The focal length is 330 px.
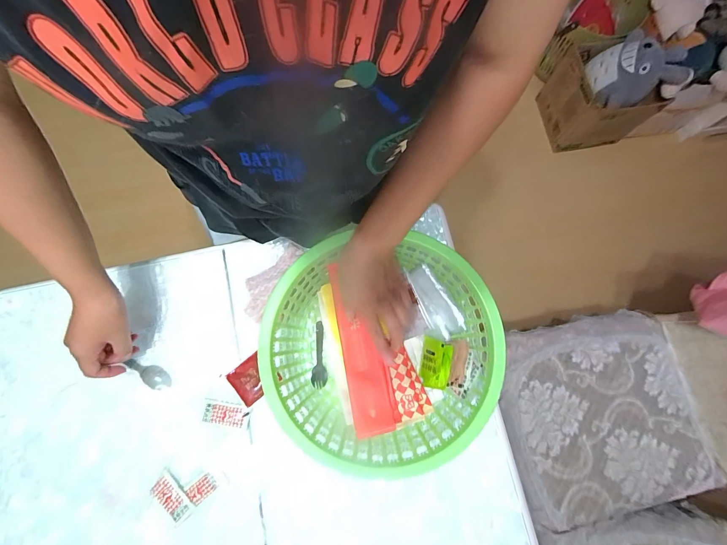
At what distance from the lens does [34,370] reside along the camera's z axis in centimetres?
52.7

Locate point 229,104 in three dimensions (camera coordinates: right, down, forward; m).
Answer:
(-0.086, -0.107, 0.210)

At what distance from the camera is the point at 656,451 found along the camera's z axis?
0.798 metres

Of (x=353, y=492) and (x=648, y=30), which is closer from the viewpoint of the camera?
(x=353, y=492)

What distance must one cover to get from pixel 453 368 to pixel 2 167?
1.860ft

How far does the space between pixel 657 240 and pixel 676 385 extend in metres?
0.954

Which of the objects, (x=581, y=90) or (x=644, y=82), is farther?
(x=581, y=90)

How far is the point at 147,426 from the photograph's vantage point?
0.507 m

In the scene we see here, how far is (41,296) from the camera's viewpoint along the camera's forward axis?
1.802 ft

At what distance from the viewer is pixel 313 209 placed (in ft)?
1.203

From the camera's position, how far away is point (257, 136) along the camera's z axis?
0.250 m

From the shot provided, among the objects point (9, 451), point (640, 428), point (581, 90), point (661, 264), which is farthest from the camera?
point (661, 264)

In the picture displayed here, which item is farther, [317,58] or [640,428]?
[640,428]

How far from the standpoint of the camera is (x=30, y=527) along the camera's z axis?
1.555 ft

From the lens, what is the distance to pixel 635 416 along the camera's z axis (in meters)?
0.815

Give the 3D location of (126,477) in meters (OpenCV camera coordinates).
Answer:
(-0.345, 0.299, 0.479)

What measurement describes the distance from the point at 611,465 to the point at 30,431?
1.161 meters

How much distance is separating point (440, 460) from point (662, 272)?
5.450 feet

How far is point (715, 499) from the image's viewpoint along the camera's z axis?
123.2 centimetres

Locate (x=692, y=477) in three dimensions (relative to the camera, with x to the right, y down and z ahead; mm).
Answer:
(788, 491, 788)

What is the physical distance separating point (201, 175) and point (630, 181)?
203.1 centimetres

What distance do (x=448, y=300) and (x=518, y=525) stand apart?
0.353 metres

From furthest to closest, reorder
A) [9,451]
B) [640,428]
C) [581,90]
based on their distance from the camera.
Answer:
[581,90]
[640,428]
[9,451]
